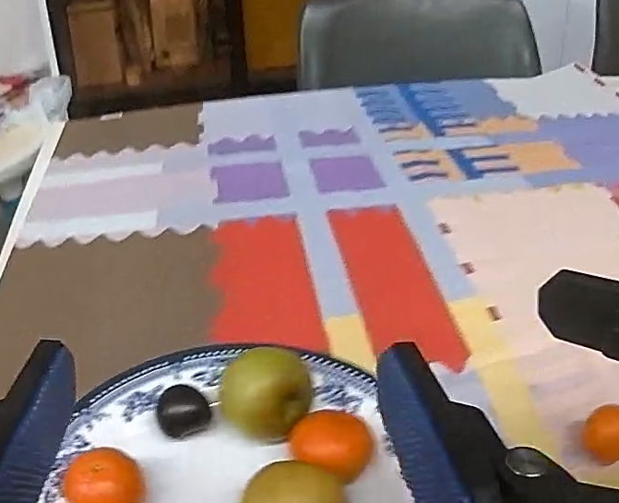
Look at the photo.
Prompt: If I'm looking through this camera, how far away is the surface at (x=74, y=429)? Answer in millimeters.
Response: 275 millimeters.

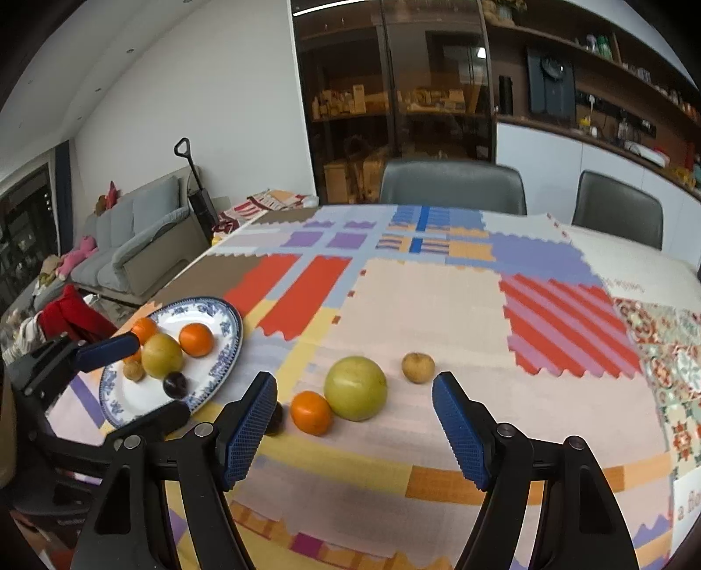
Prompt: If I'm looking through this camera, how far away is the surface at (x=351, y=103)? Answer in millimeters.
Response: 1021 millimeters.

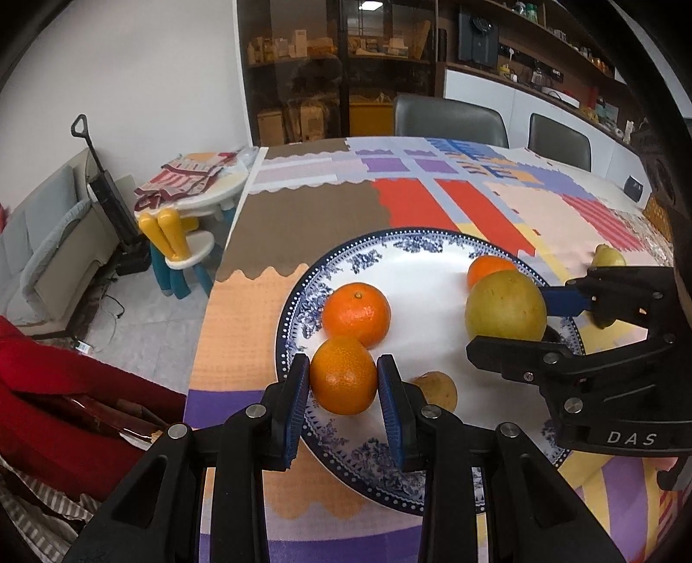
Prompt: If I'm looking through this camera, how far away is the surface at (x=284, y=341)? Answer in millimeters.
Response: 150 millimeters.

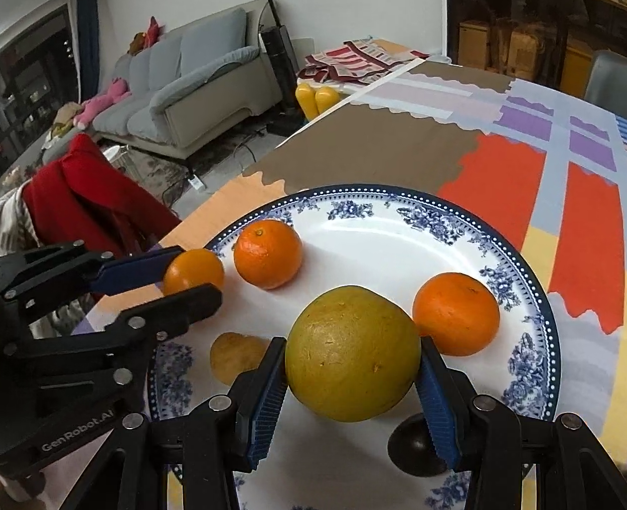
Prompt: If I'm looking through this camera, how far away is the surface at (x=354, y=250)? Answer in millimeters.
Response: 186 millimeters.

